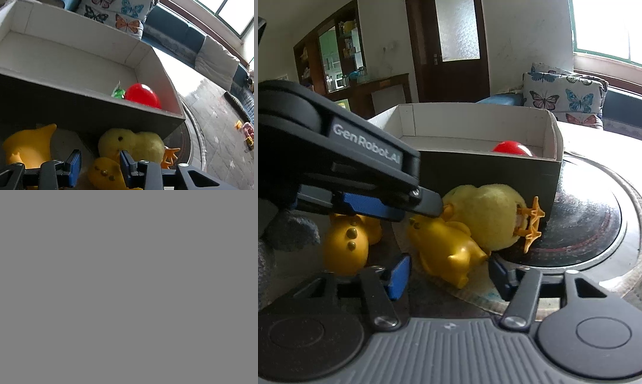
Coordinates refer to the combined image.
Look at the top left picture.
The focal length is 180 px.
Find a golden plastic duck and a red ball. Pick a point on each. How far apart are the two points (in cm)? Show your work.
Golden plastic duck: pixel (107, 179), depth ≈ 15.6 cm
Red ball: pixel (142, 95), depth ≈ 23.0 cm
Gap across the image ≈ 9.5 cm
Depth gap = 23.0 − 15.6 = 7.4 cm
Straight-line distance = √(gap across the image² + depth gap²) = √(9.5² + 7.4²) = 12.0 cm
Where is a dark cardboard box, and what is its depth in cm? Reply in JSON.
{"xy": [61, 105], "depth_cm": 17.5}
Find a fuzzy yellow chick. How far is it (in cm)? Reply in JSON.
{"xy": [138, 141], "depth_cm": 18.5}
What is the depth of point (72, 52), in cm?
31.8
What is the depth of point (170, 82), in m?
0.260
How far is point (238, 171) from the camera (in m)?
0.307
